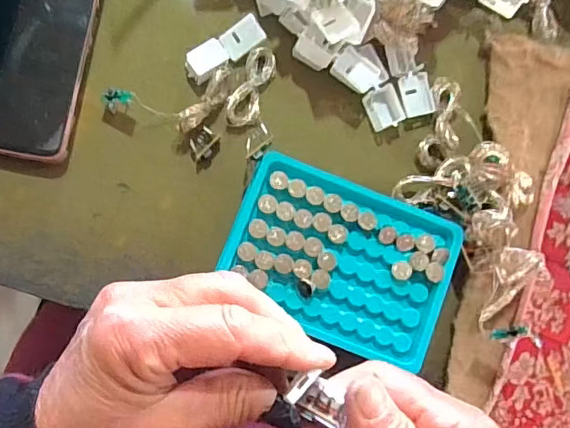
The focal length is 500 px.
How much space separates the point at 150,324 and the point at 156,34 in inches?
8.85

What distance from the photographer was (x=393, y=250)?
317 mm

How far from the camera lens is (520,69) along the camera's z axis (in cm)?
36.7

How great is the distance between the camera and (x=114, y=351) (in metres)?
0.177

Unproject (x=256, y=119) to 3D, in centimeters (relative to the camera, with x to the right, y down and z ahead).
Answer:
(-2.0, -6.1, 33.1)

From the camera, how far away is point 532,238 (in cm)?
34.7

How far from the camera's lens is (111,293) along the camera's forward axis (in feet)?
0.662

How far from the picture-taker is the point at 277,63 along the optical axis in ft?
1.130

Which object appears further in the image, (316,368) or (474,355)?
(474,355)

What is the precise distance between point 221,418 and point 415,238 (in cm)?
16.9

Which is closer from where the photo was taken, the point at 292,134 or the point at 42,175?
the point at 42,175

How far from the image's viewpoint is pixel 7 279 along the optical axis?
288mm

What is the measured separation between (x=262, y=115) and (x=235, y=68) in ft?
0.116

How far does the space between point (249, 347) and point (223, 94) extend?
0.190 metres

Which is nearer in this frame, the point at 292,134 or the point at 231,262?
the point at 231,262

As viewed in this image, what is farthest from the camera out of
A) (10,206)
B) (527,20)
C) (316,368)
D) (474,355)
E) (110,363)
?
(527,20)

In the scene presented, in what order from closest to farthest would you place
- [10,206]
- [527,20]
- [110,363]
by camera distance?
[110,363], [10,206], [527,20]

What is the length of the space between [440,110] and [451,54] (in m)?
0.046

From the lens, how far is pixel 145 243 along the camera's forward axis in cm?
31.1

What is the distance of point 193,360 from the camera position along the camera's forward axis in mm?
187

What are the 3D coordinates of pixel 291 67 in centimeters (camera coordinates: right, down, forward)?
(0.2, -9.8, 34.8)

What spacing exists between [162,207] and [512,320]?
230 millimetres

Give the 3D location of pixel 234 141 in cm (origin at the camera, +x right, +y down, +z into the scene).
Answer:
(-3.4, -4.7, 33.1)
